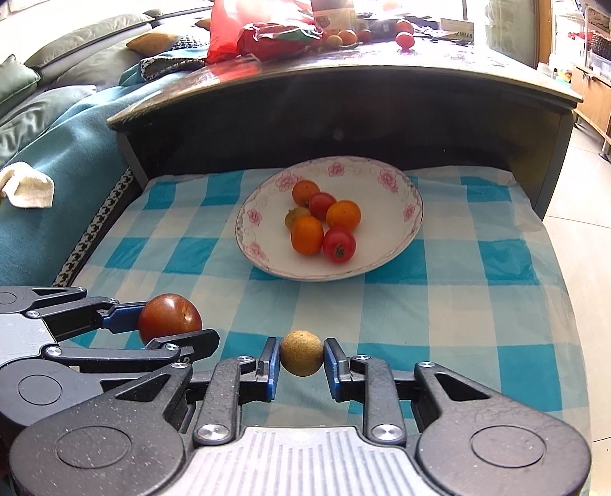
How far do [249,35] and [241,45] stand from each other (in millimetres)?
20

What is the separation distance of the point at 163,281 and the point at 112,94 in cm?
65.0

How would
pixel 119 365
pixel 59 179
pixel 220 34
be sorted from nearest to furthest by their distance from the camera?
pixel 119 365 → pixel 59 179 → pixel 220 34

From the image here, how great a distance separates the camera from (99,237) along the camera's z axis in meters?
0.386

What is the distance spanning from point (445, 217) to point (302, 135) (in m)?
0.191

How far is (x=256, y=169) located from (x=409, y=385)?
1.197ft

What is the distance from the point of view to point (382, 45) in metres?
0.398

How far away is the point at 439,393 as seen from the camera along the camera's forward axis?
0.219ft

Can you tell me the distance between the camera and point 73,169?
0.328 meters

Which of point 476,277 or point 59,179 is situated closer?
point 476,277

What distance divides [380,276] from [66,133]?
0.500 m

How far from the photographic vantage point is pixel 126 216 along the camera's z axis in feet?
1.344

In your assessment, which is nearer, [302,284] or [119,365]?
[119,365]

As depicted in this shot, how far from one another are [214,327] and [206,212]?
0.175 metres

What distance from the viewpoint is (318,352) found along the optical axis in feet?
0.426

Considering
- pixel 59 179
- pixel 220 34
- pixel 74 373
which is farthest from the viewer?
pixel 220 34

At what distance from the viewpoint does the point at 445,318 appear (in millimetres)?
212

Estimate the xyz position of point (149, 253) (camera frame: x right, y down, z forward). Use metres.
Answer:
(-0.197, 0.004, 0.339)

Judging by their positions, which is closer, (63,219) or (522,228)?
(522,228)

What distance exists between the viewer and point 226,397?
6.8cm

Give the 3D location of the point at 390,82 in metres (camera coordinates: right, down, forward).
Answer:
(0.088, -0.173, 0.266)

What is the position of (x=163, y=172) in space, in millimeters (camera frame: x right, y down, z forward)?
(-232, -129, 442)

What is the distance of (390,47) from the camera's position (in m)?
0.375
